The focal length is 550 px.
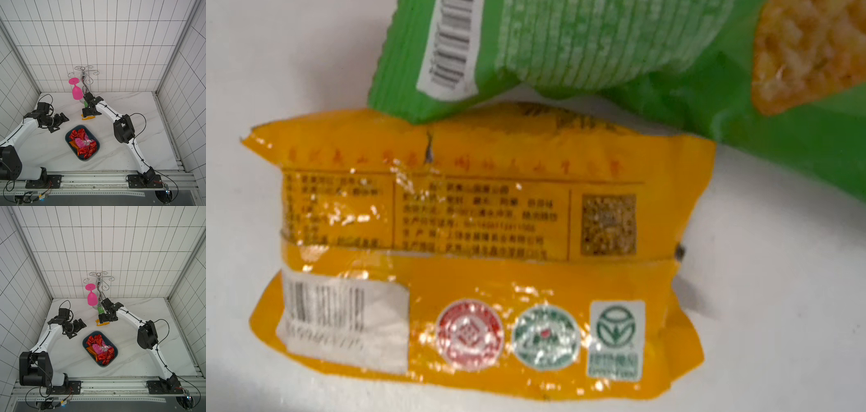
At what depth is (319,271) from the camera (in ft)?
0.413

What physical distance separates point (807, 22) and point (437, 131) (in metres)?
0.076

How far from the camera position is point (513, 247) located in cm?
12.0

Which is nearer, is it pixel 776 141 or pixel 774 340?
pixel 776 141

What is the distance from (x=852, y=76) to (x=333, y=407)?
5.98 inches

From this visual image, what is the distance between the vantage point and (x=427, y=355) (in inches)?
4.97

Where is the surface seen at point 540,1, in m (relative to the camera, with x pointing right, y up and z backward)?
(0.001, 0.036, -0.099)

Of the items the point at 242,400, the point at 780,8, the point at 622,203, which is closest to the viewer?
the point at 780,8

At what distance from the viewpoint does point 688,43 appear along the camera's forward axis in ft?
0.335

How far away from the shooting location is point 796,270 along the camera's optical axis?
0.137 m

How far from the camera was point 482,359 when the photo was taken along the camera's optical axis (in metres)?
0.125

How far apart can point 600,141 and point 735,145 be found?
3.0cm

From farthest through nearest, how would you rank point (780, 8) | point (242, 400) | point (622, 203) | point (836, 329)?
1. point (242, 400)
2. point (836, 329)
3. point (622, 203)
4. point (780, 8)

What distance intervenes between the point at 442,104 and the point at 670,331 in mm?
72

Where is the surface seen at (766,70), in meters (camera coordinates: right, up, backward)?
(0.045, 0.025, -0.106)

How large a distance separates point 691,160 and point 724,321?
0.041 metres

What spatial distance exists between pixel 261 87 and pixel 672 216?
0.374 feet

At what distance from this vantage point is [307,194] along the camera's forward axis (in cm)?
12.3

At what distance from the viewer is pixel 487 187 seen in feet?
0.386

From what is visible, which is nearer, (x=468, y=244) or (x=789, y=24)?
(x=789, y=24)

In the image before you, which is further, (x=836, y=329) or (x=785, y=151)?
(x=836, y=329)

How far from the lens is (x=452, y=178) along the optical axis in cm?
11.8

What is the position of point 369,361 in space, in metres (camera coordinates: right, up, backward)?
(-0.038, -0.032, -0.129)
